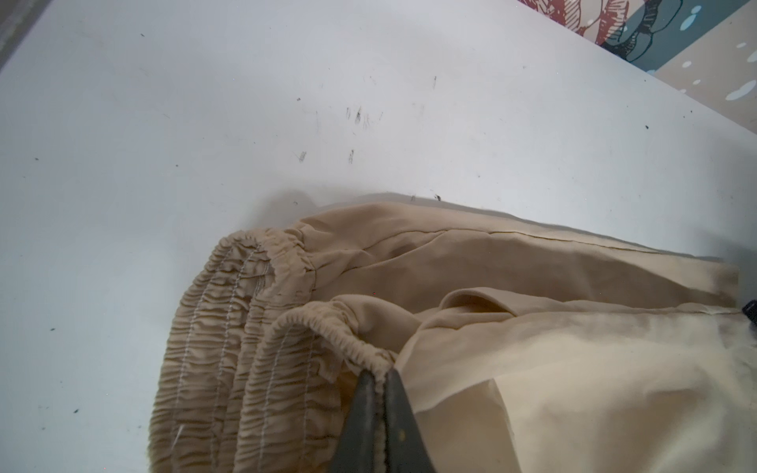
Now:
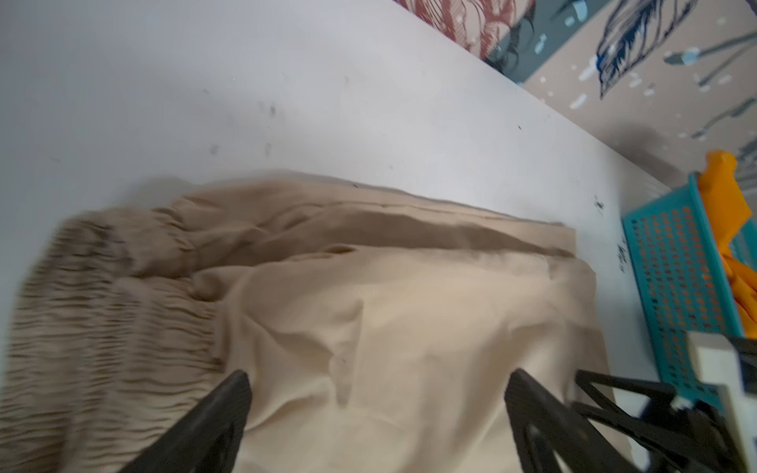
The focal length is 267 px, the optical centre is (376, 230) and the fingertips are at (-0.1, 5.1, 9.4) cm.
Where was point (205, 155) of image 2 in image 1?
[291, 162]
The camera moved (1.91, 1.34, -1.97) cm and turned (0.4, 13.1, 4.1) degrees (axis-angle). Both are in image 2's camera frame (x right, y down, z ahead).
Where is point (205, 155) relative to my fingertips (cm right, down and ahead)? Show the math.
In image 1: (291, 162)
Lens distortion: small
Without the rotation = (291, 162) rotated by (-0.4, -13.1, -4.1) degrees = (212, 166)
Parallax in y = 166 - 155 = 11 px
Pixels from centre = 166 - 230 = -64 px
Depth = (focal length * move down - pixels from centre * move ahead) / parallax = (267 * 1.34 - (-64) * (-1.97)) / 11 = (357.78 - 126.08) / 11 = 231.7 / 11 = 21.1 cm
Right of the camera ~ -13.6 cm
Down from the camera ~ -5.6 cm
From the fingertips = (right, down, depth) - fingertips = (-13.6, -5.6, 21.1) - (-0.1, 5.1, 9.4) = (-13.5, -10.7, 11.7) cm
Would the fingertips close on that exact spot? no
